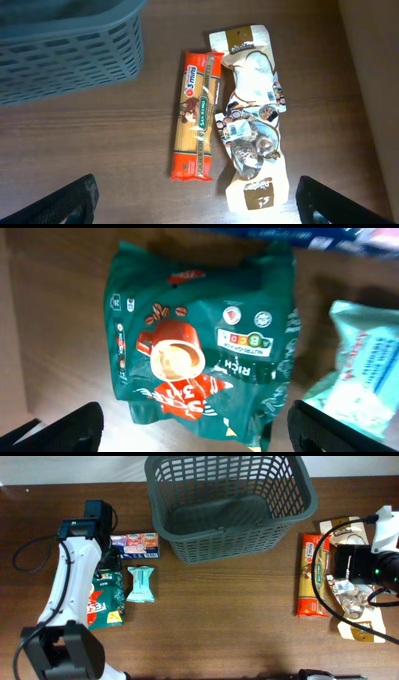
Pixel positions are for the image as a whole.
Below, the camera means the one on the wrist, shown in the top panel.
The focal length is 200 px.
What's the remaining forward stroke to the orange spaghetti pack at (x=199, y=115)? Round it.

Looks like 33 centimetres.

